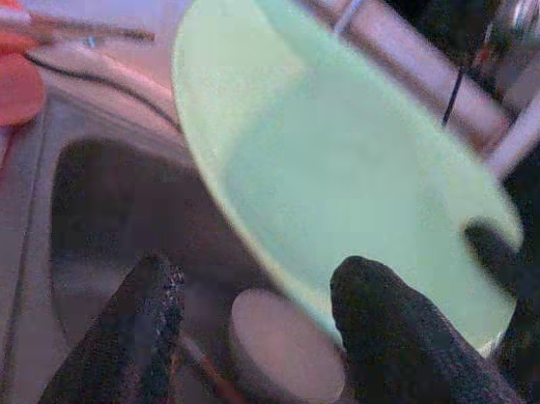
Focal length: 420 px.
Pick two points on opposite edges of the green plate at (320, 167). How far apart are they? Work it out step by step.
True size ~ 21.4 cm
Edge pixels: (179, 30), (495, 337)
Size in the image = sqrt((495 - 179)**2 + (337 - 30)**2) = 441 px
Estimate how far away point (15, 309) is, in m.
0.17
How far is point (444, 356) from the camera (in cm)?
6.5
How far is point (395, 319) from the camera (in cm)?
7.6
